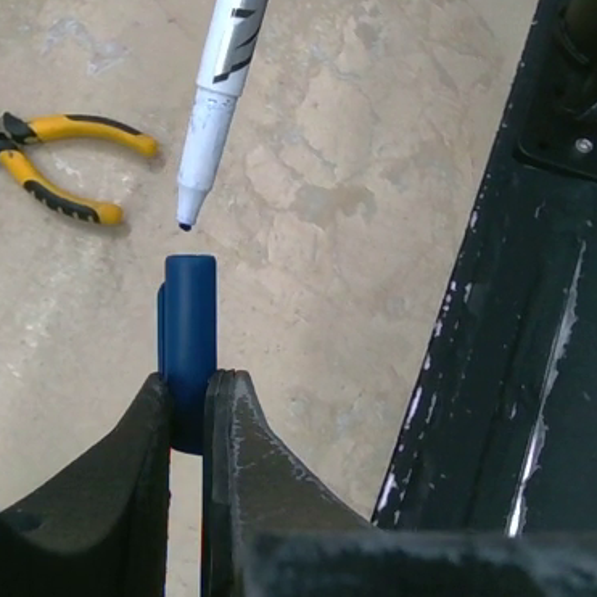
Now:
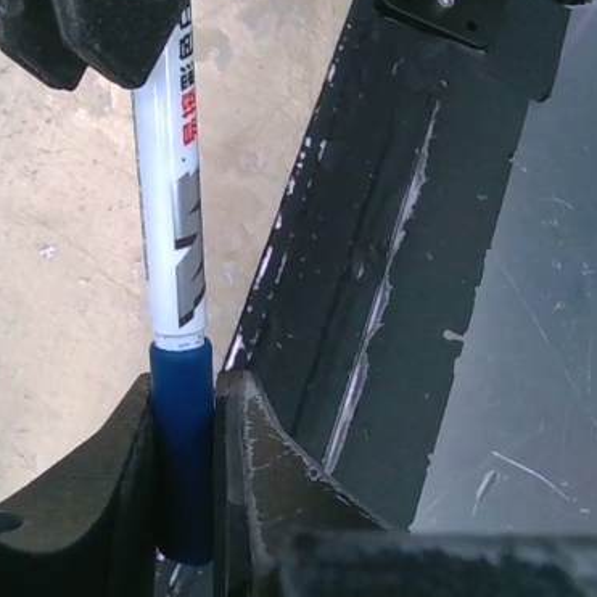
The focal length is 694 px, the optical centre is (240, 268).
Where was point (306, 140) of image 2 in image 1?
[451, 284]
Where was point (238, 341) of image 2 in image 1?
[391, 480]
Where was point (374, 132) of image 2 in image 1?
[519, 274]
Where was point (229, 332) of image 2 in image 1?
[381, 471]
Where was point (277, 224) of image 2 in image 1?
[426, 365]
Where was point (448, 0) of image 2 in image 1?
[586, 146]
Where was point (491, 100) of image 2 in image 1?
out of view
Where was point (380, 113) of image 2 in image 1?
[525, 255]
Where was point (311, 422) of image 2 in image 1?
hidden
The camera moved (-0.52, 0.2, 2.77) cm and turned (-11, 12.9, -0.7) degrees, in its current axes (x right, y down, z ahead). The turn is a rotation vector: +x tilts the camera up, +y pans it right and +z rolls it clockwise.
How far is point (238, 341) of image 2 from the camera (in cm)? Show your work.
In image 1: (391, 480)
Lens distortion: small
Without the rotation = (391, 480) rotated by (11, -12.9, 0.7) degrees = (228, 338)
Disparity in x = 228 - 238 = -10 px
Pixels from centre = 228 - 240 = -12 px
Depth = (focal length × move right - pixels from centre × move ahead) / disparity = (694 × (-0.52) - (-12) × 2.77) / (-10) = (-360.88 - (-33.24)) / (-10) = -327.64 / (-10) = 32.8 cm
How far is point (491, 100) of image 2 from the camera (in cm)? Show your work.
In image 1: out of view, so can't triangulate
Depth ≈ 38.0 cm
